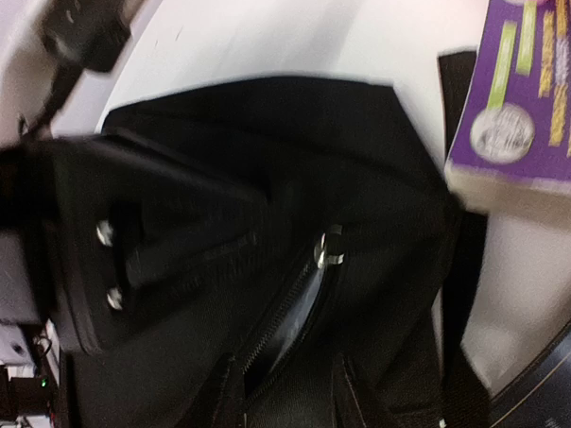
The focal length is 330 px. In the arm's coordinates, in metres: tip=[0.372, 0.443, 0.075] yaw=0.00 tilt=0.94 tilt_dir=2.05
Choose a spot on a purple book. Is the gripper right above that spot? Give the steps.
Purple book: pixel (526, 158)
Spot straight below the gripper: (302, 364)
Error right in the image ≈ 0.076 m
Error up in the image ≈ 0.060 m
Image right, in the arm's axes = (cos(yaw), sin(yaw)) = (cos(0.00), sin(0.00)) = (1.000, 0.000)
Image up, in the arm's axes = (-sin(yaw), cos(yaw)) = (0.000, 1.000)
Move = error right × image right + error up × image up = 0.076 × (1.000, 0.000) + 0.060 × (0.000, 1.000) = (0.076, 0.060) m
Goal = tip + move = (0.372, 0.443) + (0.076, 0.060) = (0.448, 0.503) m
Distance to move = √(0.076² + 0.060²) = 0.097 m
Lined up (within 0.02 m)? 0.097 ≥ 0.02, so no
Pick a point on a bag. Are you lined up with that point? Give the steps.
Bag: pixel (286, 233)
Spot straight below the gripper: (302, 364)
Error right in the image ≈ -0.010 m
Error up in the image ≈ 0.046 m
Image right, in the arm's axes = (cos(yaw), sin(yaw)) = (cos(0.00), sin(0.00)) = (1.000, 0.000)
Image up, in the arm's axes = (-sin(yaw), cos(yaw)) = (0.000, 1.000)
Move = error right × image right + error up × image up = -0.010 × (1.000, 0.000) + 0.046 × (0.000, 1.000) = (-0.010, 0.046) m
Goal = tip + move = (0.372, 0.443) + (-0.010, 0.046) = (0.362, 0.489) m
Distance to move = √((-0.010)² + 0.046²) = 0.047 m
Lined up (within 0.02 m)? 0.047 ≥ 0.02, so no
